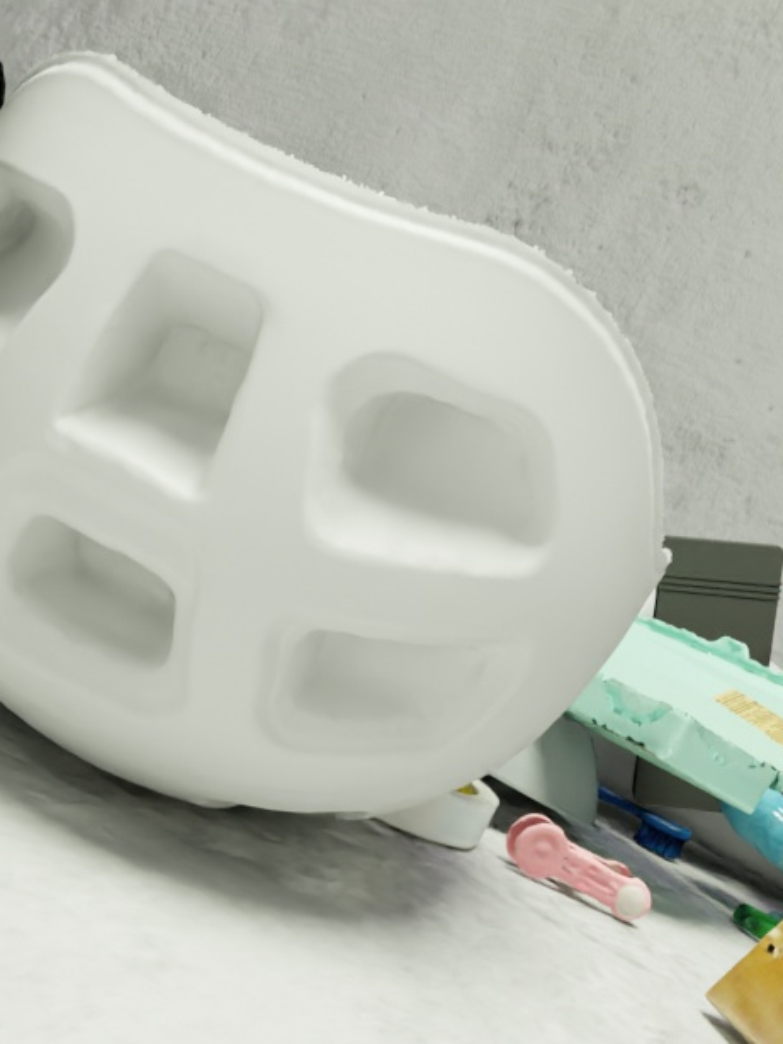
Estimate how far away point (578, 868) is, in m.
0.57
